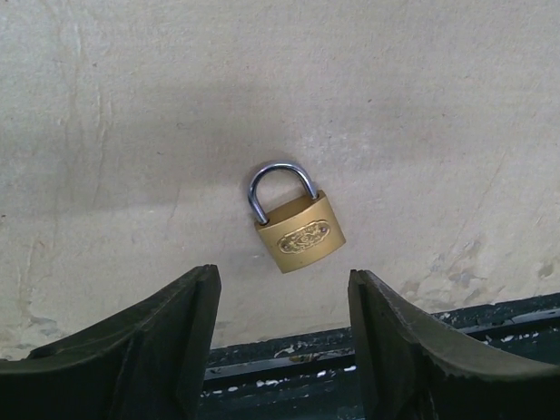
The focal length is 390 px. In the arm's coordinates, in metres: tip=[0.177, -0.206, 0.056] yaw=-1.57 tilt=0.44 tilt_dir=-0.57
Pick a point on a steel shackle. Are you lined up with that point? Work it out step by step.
Steel shackle: at (285, 165)
Spot straight below the gripper: (264, 224)
Offset right in the picture ≈ 0.011 m
Offset up in the picture ≈ 0.027 m
Picture right, in the arm's axes = (cos(yaw), sin(yaw)) = (cos(-1.57), sin(-1.57)) = (0.001, -1.000)
Picture up, in the arm's axes = (-sin(yaw), cos(yaw)) = (1.000, 0.001)
Move = offset right · picture right + offset up · picture up = 0.011 · (0.001, -1.000) + 0.027 · (1.000, 0.001) = (0.027, -0.011) m
Target = tip + move = (0.177, -0.206) + (0.027, -0.011) = (0.204, -0.217) m
Length of the move = √(0.027² + (-0.011)²) = 0.029 m
Lined up (within 0.02 m)? 0.029 ≥ 0.02, so no
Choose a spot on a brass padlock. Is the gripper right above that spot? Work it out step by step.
Brass padlock: at (299, 229)
Spot straight below the gripper: (264, 224)
Offset right in the picture ≈ 0.016 m
Offset up in the picture ≈ -0.003 m
Picture right, in the arm's axes = (cos(yaw), sin(yaw)) = (cos(-1.57), sin(-1.57)) = (0.001, -1.000)
Picture up, in the arm's axes = (-sin(yaw), cos(yaw)) = (1.000, 0.001)
Move = offset right · picture right + offset up · picture up = 0.016 · (0.001, -1.000) + (-0.003) · (1.000, 0.001) = (-0.003, -0.016) m
Target = tip + move = (0.177, -0.206) + (-0.003, -0.016) = (0.174, -0.222) m
Length of the move = √((-0.003)² + (-0.016)²) = 0.016 m
Lined up (within 0.02 m)? 0.016 < 0.02, so yes
